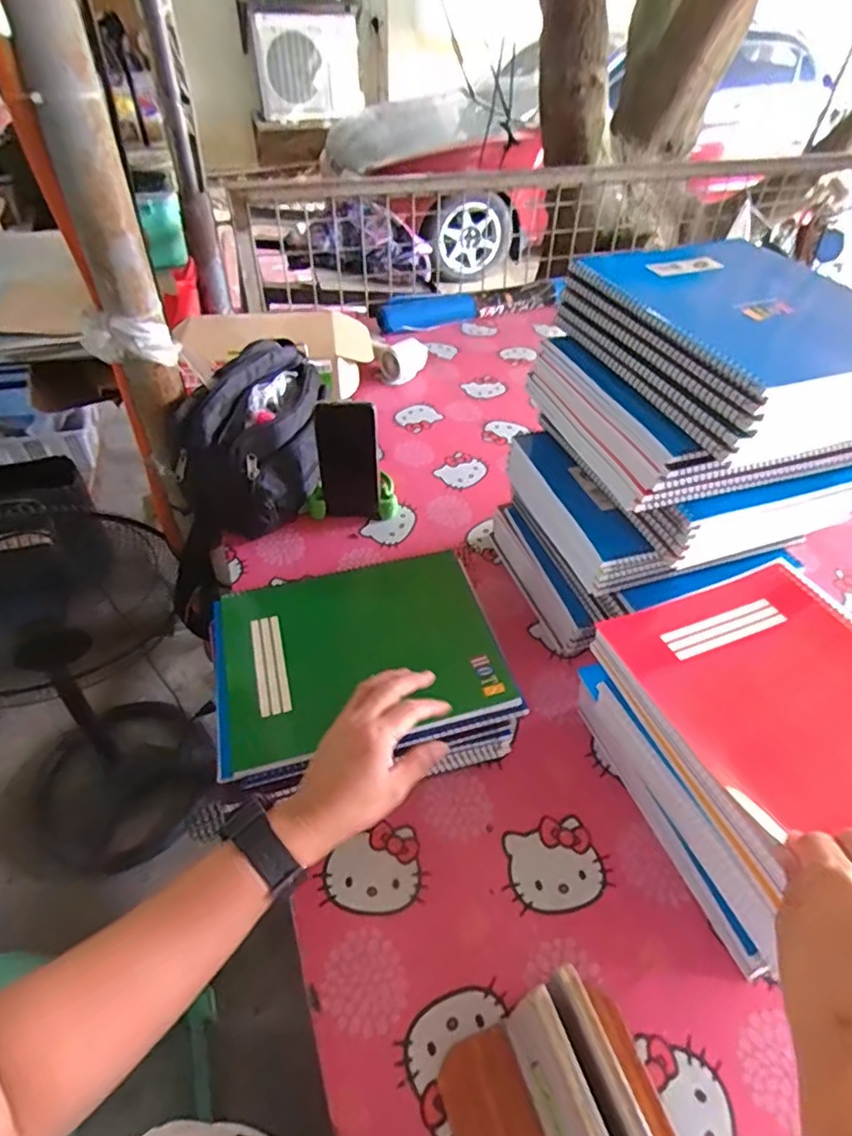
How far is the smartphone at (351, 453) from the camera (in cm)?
76.6
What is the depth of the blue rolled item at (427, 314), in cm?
125.8
